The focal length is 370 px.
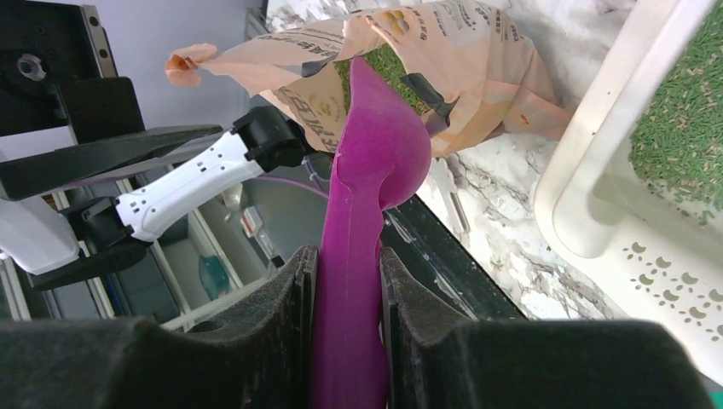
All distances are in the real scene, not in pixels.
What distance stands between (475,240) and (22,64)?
439 mm

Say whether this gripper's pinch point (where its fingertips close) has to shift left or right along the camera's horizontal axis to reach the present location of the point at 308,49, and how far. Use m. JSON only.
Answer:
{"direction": "left", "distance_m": 0.030}

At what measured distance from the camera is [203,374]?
48 millimetres

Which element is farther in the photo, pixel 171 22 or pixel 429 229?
pixel 171 22

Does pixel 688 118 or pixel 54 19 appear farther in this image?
pixel 688 118

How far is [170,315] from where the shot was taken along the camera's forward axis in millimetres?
1846

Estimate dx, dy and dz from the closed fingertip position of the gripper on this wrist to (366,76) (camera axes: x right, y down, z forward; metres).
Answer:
(0.007, -0.088, 0.045)

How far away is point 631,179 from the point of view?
304 millimetres

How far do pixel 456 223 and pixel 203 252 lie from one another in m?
2.273

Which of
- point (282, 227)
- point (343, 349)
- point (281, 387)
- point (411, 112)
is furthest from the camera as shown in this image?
point (282, 227)

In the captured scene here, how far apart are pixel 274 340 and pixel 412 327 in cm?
2.6

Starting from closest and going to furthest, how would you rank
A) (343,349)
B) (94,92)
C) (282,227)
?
(343,349)
(94,92)
(282,227)

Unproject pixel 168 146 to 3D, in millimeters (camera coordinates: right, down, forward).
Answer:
(-126, -39, 238)

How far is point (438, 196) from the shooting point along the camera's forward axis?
0.486 meters

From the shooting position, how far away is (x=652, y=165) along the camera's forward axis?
29.2cm

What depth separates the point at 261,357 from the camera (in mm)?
62

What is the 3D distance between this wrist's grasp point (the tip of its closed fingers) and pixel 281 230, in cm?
78.8

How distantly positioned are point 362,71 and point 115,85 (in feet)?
0.602

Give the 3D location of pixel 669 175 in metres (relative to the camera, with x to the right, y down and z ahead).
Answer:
(0.240, -0.024, 0.287)

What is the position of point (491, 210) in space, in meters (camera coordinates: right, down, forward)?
(0.148, 0.004, 0.429)

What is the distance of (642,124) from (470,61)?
6.14 inches

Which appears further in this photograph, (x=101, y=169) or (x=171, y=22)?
(x=171, y=22)

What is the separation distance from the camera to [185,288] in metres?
2.316

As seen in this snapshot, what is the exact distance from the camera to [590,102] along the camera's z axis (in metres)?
0.241

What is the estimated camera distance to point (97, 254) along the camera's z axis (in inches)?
18.46

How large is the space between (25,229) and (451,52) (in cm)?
45.1

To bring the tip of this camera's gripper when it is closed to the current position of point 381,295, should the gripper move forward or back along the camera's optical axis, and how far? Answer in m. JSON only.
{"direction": "back", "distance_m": 0.032}
